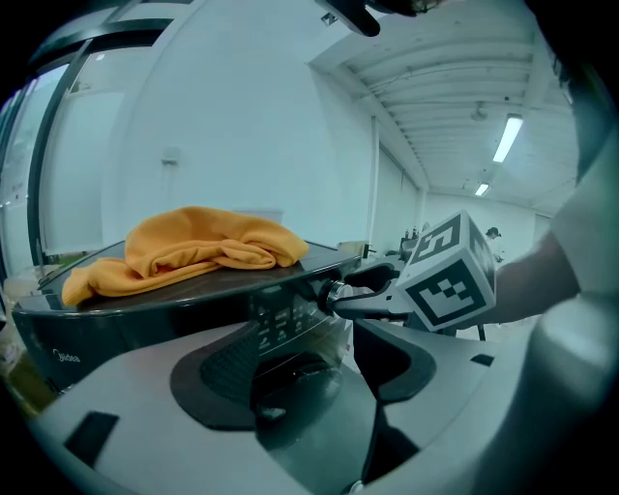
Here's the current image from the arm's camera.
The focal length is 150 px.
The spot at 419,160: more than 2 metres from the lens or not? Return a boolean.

True

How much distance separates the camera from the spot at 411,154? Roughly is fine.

Approx. 2.2 metres.

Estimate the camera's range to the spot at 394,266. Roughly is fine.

Approx. 0.2 metres.

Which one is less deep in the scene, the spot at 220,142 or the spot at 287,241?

The spot at 287,241.

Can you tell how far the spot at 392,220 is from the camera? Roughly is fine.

Approx. 2.6 metres.

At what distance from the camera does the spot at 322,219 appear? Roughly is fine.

Approx. 1.3 metres.

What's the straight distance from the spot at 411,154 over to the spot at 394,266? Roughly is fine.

Approx. 3.4 metres.

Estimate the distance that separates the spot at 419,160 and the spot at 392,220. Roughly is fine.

Approx. 1.6 metres.

